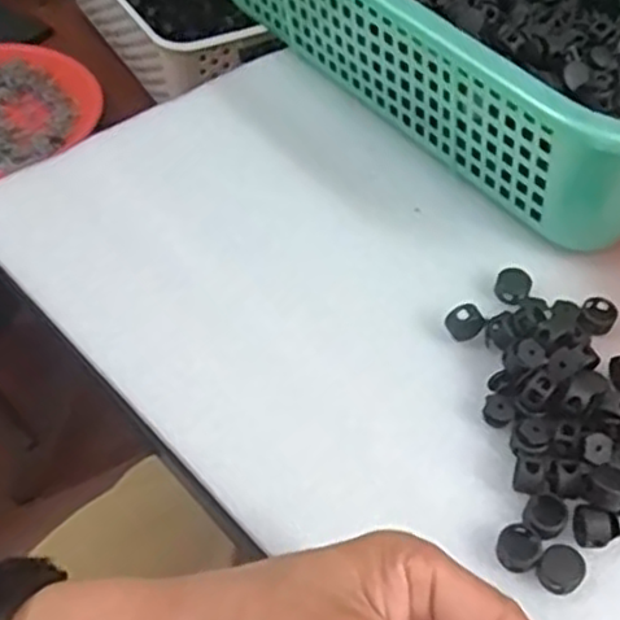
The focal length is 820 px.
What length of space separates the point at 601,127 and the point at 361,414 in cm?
15.9

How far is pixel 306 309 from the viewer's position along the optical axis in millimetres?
401

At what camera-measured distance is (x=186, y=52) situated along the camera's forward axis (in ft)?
2.402

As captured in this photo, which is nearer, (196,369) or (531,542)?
(531,542)

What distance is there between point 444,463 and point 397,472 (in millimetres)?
20

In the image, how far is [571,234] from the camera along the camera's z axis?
41.5cm

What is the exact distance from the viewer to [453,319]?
0.379 meters

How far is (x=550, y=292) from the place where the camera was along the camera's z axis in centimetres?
39.4

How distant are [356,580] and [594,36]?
34.1 cm

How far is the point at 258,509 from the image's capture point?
33.7cm

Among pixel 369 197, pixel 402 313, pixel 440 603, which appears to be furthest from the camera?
pixel 369 197

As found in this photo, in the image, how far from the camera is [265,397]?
0.371 m

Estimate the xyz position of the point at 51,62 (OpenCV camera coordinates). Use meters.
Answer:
(-0.252, -0.243, 0.838)

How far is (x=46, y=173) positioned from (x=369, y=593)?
297 millimetres

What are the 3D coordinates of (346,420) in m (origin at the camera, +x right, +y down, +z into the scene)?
(0.017, 0.049, 0.363)

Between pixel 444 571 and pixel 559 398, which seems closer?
pixel 444 571

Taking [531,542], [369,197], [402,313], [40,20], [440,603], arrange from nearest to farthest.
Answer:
[440,603], [531,542], [402,313], [369,197], [40,20]

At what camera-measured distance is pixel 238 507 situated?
0.339 m

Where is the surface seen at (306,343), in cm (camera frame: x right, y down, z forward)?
(-0.1, 1.6, 38.9)

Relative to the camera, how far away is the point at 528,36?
43.5 centimetres

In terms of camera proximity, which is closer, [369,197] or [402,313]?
[402,313]

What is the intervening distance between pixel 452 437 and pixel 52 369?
0.832m

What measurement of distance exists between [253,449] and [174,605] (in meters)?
0.113
